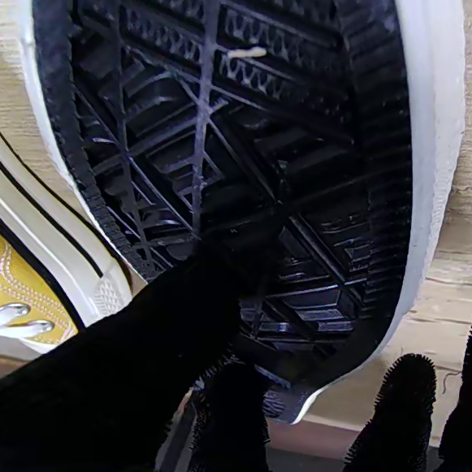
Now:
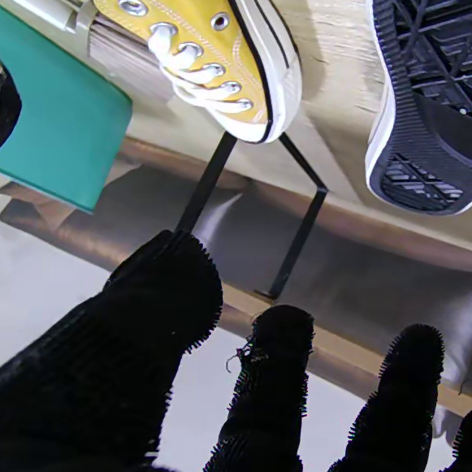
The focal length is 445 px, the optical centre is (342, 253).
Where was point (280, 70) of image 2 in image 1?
[87, 281]
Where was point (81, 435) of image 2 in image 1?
on the gripper
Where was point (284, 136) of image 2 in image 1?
hidden
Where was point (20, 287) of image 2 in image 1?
out of view
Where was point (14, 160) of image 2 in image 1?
out of view
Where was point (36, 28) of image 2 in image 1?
out of view
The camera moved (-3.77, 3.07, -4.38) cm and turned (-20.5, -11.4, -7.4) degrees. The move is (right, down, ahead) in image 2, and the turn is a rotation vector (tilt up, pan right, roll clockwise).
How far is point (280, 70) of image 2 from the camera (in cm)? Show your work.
Same point in image 1: (87, 281)
Lens distortion: small
With the camera's turn undone = (87, 281) rotated by (20.5, 11.4, 7.4) degrees = (193, 95)
Shift in x = 193 - 280 = -87 px
Pixels from centre = 193 - 342 = -149 px
Depth = (focal length × move right - pixels from centre × move ahead) / shift = (445 × (-3.77) - (-149) × (-4.38)) / (-87) = (-1677.65 - 652.62) / (-87) = -2330.27 / (-87) = 26.8 cm
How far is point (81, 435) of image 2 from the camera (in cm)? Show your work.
Same point in image 1: it moves with the camera, so can't triangulate
Estimated depth ≈ 5.7 cm
